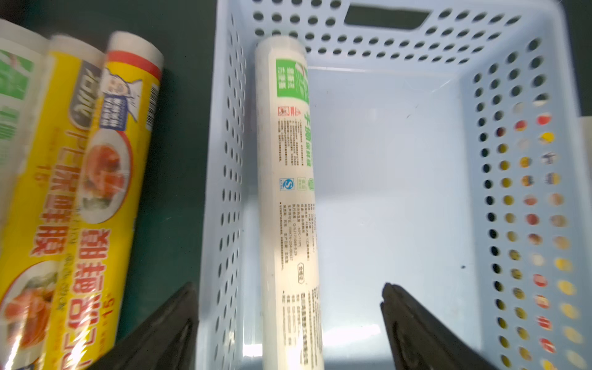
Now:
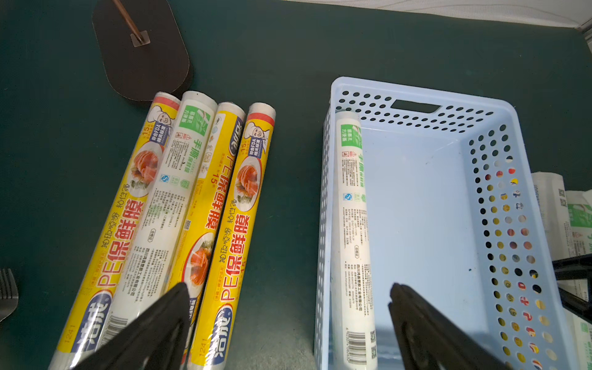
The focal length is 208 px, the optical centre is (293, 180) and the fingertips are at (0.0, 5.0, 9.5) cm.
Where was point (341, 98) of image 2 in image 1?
[254, 11]
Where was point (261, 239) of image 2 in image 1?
[153, 255]
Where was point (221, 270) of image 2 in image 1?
[60, 324]
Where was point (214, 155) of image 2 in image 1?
[39, 132]
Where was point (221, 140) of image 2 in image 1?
[50, 105]
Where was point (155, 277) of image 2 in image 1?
out of view
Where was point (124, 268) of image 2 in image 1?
out of view
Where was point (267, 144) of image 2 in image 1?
[142, 105]
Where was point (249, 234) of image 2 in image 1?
[120, 255]
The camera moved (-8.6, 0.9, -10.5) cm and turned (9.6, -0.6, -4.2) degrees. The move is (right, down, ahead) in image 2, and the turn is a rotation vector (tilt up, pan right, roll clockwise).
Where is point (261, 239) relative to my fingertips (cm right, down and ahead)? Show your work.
Match in image 1: (153, 255)
Lens distortion: small
With the camera's turn undone = (153, 255) rotated by (-9.6, 0.6, 4.2) degrees = (139, 285)
Parallax in x = 139 - 261 = -122 px
Pixels from centre = 139 - 293 = -154 px
Depth = (focal length × move right - pixels from centre × move ahead) / parallax = (208 × (-8.6) - (-154) × (-10.5)) / (-122) = (-1788.8 - 1617) / (-122) = -3405.8 / (-122) = 27.9 cm
Right of the camera ≈ -4.3 cm
Down from the camera ≈ 7.4 cm
From the fingertips = (right, down, depth) - fingertips = (-4.3, 7.4, 27.9) - (0.0, 5.0, 9.5) = (-4.3, 2.4, 18.4) cm
Between the fingers? no
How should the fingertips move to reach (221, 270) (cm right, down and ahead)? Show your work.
Match in image 1: (60, 324)
Lens distortion: small
With the camera's turn undone = (60, 324) rotated by (-9.6, 0.6, 4.2) degrees = (21, 359)
Parallax in x = 21 - 221 = -200 px
Pixels from centre = 21 - 293 = -272 px
Depth = (focal length × move right - pixels from centre × move ahead) / parallax = (208 × (-8.6) - (-272) × (-10.5)) / (-200) = (-1788.8 - 2856) / (-200) = -4644.8 / (-200) = 23.2 cm
Right of the camera ≈ -8.0 cm
Down from the camera ≈ 9.5 cm
From the fingertips = (right, down, depth) - fingertips = (-8.0, 9.5, 23.2) - (0.0, 5.0, 9.5) = (-8.0, 4.5, 13.7) cm
Between the fingers? no
